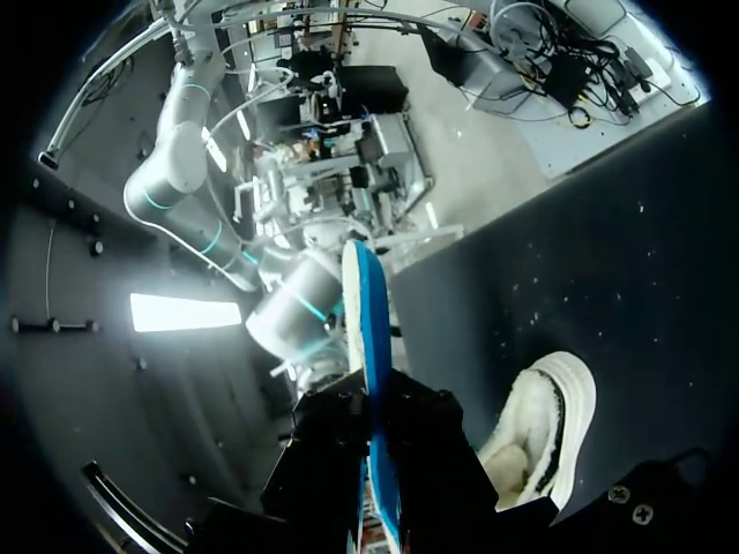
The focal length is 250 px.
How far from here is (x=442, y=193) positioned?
162.6cm

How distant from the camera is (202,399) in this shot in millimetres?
2572

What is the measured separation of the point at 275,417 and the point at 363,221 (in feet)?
16.13

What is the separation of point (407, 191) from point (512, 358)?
1999 mm

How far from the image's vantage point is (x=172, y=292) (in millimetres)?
2463

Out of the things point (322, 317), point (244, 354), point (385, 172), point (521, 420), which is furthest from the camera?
point (244, 354)

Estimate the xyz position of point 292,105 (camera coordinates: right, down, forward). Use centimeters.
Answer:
(-69.2, -146.5, 151.8)

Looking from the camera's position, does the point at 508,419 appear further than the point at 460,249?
No

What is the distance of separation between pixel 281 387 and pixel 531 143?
6.22 meters

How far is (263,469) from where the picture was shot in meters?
3.06

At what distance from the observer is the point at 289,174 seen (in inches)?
71.24

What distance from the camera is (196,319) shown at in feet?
6.79

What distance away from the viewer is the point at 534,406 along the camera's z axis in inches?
6.38

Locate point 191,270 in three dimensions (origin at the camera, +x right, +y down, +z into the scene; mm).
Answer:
(-2897, -211, 2992)

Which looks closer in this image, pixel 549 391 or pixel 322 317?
pixel 549 391

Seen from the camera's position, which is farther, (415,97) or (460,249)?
(415,97)

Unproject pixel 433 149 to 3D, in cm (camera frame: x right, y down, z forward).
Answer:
(41.0, -97.8, 154.6)

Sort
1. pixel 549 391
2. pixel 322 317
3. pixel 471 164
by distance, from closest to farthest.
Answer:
pixel 549 391 < pixel 322 317 < pixel 471 164

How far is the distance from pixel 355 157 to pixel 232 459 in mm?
4599

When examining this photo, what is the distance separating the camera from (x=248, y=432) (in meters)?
3.56

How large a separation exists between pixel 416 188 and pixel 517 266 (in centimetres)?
179.6

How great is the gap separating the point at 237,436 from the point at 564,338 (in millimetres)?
4715

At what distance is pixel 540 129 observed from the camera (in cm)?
62.2
